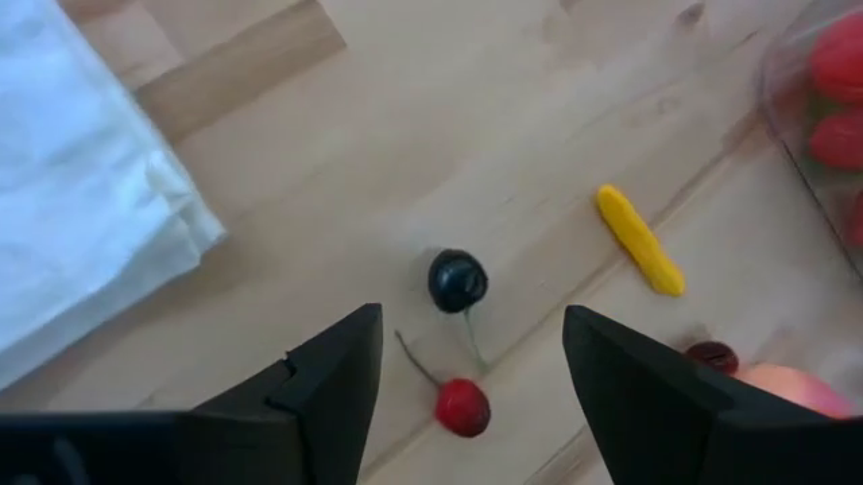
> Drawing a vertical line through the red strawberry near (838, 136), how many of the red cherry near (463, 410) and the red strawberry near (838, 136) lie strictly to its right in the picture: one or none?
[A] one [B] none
[B] none
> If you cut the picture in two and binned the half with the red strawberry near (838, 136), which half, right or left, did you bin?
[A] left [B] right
[B] right
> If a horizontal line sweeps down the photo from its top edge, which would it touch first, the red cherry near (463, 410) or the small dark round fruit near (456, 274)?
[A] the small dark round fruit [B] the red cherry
[A] the small dark round fruit
